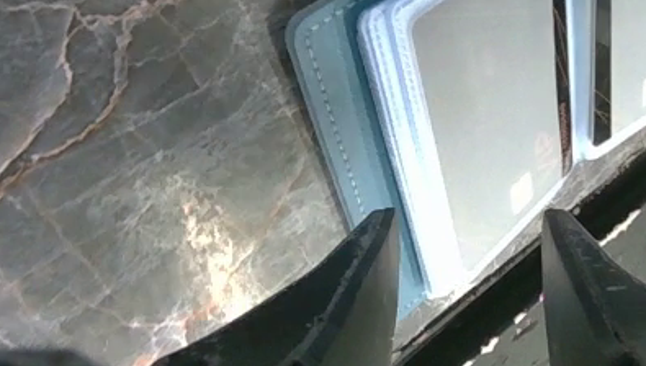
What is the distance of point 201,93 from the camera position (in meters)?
0.14

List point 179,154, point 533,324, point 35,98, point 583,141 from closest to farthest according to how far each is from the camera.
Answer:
point 35,98, point 179,154, point 583,141, point 533,324

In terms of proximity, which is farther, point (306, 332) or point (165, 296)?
point (165, 296)

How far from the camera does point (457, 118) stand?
168 mm

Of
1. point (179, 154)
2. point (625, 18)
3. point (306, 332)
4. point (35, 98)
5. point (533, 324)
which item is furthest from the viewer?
point (533, 324)

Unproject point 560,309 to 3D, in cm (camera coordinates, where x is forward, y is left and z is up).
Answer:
(10.6, -3.7, -2.0)

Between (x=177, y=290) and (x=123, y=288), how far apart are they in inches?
0.48

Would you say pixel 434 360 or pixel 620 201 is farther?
pixel 620 201

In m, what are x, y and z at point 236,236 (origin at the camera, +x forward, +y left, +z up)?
(0.162, 0.018, -0.011)

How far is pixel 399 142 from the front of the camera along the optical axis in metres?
0.16

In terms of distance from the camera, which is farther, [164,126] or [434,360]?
[434,360]

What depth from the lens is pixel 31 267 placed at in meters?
0.14

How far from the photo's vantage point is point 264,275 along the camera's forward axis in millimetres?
173

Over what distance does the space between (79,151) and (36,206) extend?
12 millimetres

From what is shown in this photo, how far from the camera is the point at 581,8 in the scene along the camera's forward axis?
0.18 m

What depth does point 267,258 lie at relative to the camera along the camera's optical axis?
0.563 feet

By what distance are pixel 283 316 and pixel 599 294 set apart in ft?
0.14

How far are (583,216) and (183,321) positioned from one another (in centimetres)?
17.0

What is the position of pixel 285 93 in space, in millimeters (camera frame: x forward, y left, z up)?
(152, 7, 19)

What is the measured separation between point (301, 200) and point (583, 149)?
10.0 cm

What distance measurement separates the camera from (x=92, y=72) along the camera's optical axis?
127 mm

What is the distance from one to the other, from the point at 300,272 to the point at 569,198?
0.12 meters

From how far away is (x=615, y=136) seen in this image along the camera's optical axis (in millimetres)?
221
